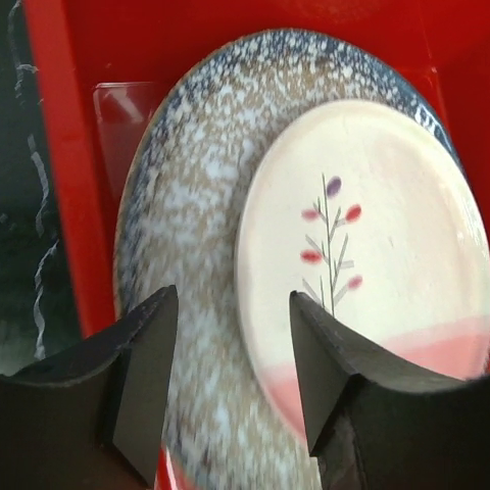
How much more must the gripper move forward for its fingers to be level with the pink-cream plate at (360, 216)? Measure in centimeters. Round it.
Approximately 8 centimeters.
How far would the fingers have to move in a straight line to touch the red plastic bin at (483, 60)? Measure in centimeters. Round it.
The fingertips are 25 centimeters from the red plastic bin at (483, 60).
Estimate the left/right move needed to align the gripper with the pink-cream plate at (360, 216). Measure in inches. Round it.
3 inches to the right, approximately.
